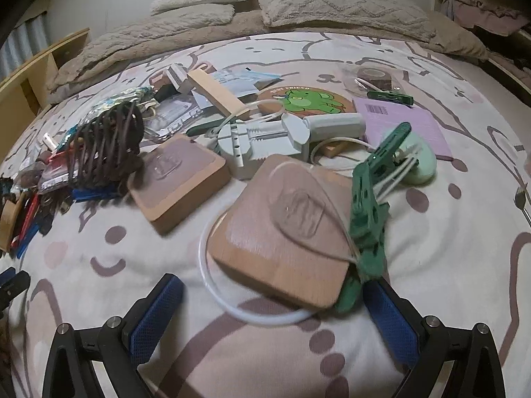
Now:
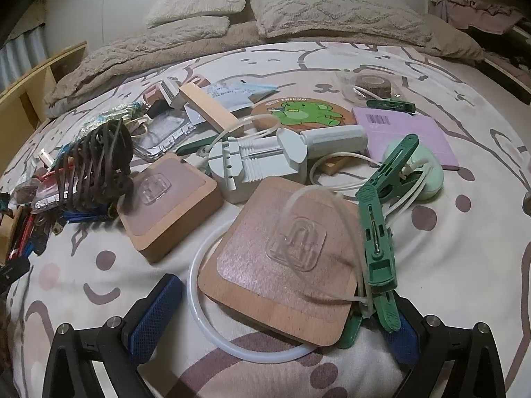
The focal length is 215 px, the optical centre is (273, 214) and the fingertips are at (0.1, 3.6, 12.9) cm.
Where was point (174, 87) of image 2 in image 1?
[182, 72]
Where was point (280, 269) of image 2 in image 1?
[283, 235]
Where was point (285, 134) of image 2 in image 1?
[289, 119]
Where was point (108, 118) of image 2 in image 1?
[117, 101]
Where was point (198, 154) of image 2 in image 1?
[206, 135]
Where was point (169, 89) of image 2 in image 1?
[176, 74]
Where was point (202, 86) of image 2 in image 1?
[209, 73]
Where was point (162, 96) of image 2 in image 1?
[169, 81]
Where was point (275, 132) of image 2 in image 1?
[280, 116]
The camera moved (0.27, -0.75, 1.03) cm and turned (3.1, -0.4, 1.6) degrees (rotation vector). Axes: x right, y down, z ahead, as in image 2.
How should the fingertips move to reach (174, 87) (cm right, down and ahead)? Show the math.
Same point in image 1: (182, 72)
Lens distortion: too large to triangulate
Estimated depth ≈ 20.8 cm
Right of the camera ≈ -12.1 cm
Down from the camera ≈ -15.6 cm
From the fingertips = (right, down, depth) - fingertips = (-12.1, -15.6, 20.8) - (0.1, 3.6, 12.9) = (-12.2, -19.2, 7.9) cm
Would closing now pinch that exact spot? no
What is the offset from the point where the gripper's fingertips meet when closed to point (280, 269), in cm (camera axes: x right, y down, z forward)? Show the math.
Same point in image 1: (283, 235)
Lens distortion: too large to triangulate
Estimated depth ≈ 8.1 cm
Right of the camera = (x - centre x) · depth / focal length = (280 - 273) · 8.1 / 215 = 0.3 cm
Down from the camera = (y - centre y) · depth / focal length = (269 - 214) · 8.1 / 215 = 2.1 cm
From the fingertips = (right, down, depth) - fingertips = (0.3, 2.1, 8.1) - (0.1, 3.6, 12.9) = (0.2, -1.5, -4.8) cm
Would closing now pinch that exact spot? no
